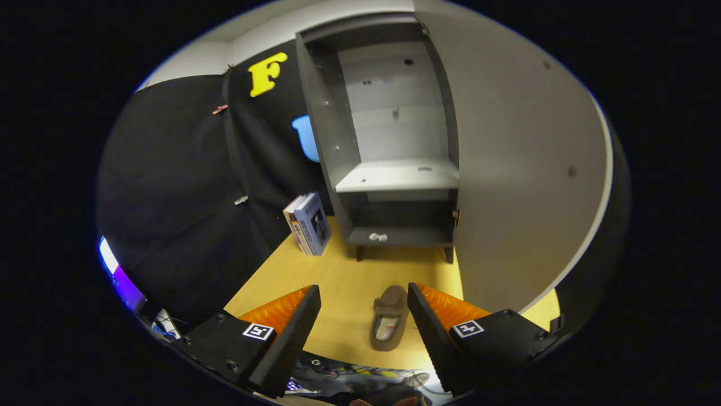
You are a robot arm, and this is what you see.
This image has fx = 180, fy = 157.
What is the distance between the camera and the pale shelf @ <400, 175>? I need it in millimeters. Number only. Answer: 528
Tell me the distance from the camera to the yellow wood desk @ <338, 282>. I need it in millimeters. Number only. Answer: 583
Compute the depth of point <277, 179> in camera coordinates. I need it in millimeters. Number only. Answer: 908
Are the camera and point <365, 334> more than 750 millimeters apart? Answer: no
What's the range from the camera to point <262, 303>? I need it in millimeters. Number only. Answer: 482
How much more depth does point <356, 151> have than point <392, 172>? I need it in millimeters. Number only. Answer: 144
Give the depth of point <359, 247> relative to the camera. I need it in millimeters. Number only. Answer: 665
